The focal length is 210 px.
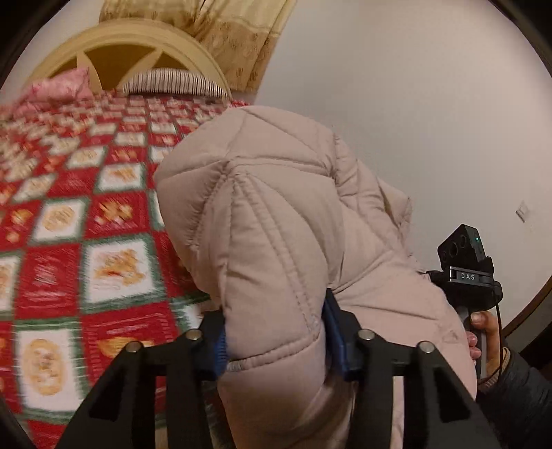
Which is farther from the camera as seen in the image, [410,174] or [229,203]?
[410,174]

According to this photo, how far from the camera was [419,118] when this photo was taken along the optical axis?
0.923m

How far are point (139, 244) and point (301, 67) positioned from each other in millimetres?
2053

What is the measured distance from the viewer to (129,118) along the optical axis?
49.2cm

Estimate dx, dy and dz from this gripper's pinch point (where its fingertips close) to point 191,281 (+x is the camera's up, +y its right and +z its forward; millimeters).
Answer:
(-8, -87, 66)

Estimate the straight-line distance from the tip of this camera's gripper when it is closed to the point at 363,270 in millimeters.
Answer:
65

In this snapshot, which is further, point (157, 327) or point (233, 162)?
point (157, 327)

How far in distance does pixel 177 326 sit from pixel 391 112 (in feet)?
4.948

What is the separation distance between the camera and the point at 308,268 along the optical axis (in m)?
0.095

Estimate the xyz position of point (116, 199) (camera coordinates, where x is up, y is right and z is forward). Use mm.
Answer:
(55, -229, 234)

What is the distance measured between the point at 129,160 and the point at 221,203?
0.367 metres

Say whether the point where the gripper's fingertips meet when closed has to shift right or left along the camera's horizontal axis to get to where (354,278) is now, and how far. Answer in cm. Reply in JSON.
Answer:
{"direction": "right", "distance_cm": 5.4}

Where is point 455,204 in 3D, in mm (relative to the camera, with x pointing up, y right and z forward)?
(188, 985, 871)

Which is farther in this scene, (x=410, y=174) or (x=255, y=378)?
(x=410, y=174)

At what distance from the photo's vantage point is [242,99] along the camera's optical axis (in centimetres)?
148.6

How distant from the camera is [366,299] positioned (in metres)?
0.135

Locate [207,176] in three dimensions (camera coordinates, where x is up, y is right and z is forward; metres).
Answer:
(0.032, -0.037, 0.105)

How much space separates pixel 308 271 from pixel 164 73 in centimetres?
135.3

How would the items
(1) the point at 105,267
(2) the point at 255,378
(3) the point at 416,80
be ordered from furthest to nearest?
(3) the point at 416,80 > (1) the point at 105,267 > (2) the point at 255,378

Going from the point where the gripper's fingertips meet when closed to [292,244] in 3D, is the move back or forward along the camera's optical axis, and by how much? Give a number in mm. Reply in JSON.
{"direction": "back", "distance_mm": 37}

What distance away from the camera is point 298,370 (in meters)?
0.077

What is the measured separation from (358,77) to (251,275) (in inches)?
67.98

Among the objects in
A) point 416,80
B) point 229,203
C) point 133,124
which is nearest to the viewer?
point 229,203

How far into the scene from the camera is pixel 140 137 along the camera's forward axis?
408mm

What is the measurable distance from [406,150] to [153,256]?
4.501 feet

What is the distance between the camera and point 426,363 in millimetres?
53

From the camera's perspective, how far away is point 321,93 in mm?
1469
